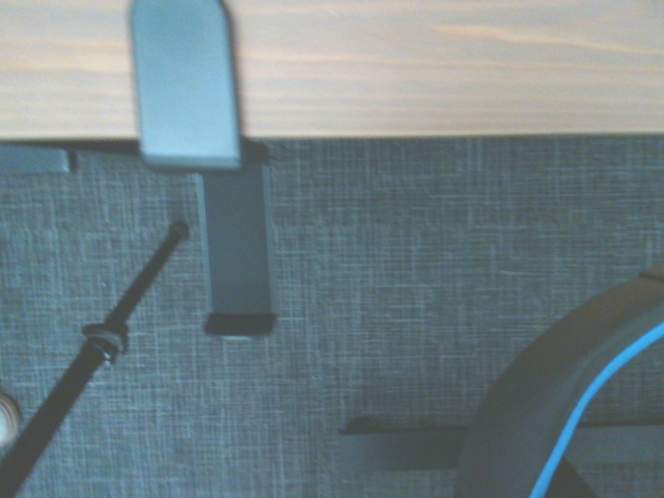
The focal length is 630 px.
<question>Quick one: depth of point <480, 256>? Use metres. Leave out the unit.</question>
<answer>1.036</answer>
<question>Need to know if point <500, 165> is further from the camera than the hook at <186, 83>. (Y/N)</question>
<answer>Y</answer>
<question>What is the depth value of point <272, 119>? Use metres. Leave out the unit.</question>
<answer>0.253</answer>
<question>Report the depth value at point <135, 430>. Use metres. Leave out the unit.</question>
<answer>1.048</answer>
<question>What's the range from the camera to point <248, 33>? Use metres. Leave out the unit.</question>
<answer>0.249</answer>
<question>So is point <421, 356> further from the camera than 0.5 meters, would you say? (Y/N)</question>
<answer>Y</answer>
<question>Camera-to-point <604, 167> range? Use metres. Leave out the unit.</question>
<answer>1.034</answer>
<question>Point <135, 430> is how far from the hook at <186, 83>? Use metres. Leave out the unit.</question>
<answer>0.929</answer>
